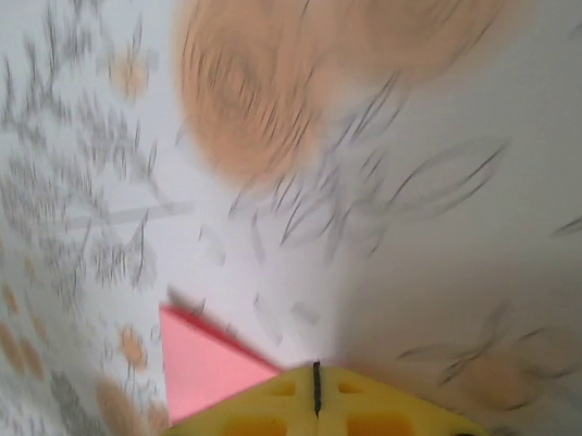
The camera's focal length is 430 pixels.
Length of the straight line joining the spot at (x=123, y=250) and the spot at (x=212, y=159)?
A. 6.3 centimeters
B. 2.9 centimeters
A.

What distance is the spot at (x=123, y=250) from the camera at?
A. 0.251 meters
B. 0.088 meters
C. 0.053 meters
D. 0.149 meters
D.

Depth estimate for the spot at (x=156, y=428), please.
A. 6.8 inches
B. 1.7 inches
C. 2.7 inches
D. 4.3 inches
A.

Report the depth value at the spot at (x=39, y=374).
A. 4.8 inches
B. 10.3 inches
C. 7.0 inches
B.

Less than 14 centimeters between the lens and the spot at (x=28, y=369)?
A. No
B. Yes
A.

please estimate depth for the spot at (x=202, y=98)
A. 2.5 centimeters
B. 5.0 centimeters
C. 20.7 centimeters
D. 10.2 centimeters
D.

